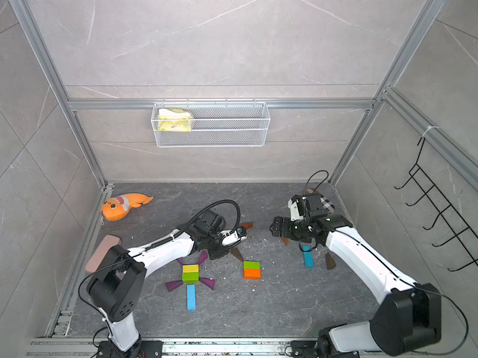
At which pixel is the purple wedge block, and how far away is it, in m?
(176, 283), 0.873 m
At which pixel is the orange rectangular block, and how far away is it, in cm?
(250, 274), 89.7 cm
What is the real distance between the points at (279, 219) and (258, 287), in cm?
28.3
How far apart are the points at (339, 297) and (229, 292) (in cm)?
39.4
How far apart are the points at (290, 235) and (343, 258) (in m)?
0.219
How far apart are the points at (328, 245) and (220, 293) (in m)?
0.444
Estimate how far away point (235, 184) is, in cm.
123.0
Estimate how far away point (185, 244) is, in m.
0.607
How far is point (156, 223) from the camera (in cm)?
107.4
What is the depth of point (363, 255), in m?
0.507
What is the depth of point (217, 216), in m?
0.717
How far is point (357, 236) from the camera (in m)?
0.552
